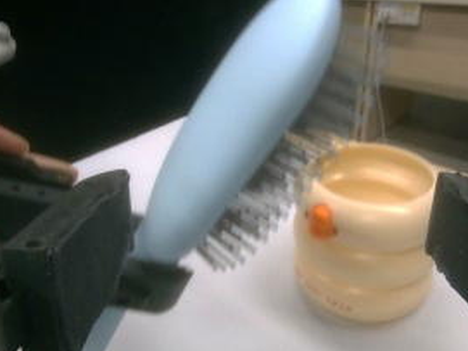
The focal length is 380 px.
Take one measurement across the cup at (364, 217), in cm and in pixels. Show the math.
Real span ~ 12.8 cm
Edge pixels: (360, 320), (367, 144)
Span in pixels = sqrt((367 - 360)**2 + (320 - 144)**2) = 176 px
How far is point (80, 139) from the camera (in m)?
0.718
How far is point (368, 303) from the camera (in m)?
0.250
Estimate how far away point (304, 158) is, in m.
0.127
